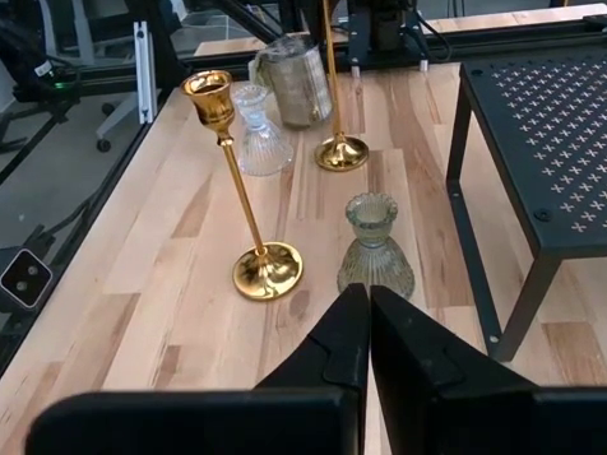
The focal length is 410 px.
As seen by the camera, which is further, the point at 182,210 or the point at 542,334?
the point at 182,210

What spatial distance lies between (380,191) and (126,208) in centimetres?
29.9

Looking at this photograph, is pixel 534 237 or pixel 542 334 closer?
pixel 534 237

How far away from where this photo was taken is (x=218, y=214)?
471mm

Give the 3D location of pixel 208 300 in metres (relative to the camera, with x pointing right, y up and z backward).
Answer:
(-0.087, -0.067, -0.389)

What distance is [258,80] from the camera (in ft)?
1.857

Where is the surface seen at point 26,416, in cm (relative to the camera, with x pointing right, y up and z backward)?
(-21.7, -14.8, -33.7)

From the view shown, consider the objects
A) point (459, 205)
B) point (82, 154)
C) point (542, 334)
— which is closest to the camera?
point (542, 334)

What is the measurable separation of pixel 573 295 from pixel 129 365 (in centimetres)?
37.7

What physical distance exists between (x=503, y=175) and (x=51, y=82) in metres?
0.817

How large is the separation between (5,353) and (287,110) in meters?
0.414

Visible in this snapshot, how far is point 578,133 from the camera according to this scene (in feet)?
0.857

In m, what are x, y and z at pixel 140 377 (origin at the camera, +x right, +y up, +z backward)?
(-0.132, -0.123, -0.344)

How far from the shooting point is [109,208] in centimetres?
51.1

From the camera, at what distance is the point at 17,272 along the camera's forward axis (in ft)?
1.282

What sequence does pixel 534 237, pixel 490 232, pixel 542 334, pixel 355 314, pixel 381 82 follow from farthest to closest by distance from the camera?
1. pixel 381 82
2. pixel 490 232
3. pixel 542 334
4. pixel 534 237
5. pixel 355 314

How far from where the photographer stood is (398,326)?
0.077 meters

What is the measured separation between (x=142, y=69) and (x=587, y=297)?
665 millimetres

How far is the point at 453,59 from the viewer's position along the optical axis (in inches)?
25.04

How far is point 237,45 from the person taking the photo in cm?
77.5

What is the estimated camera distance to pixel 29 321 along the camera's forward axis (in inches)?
15.76

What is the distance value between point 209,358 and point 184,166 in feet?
0.946

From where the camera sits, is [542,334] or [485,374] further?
[542,334]
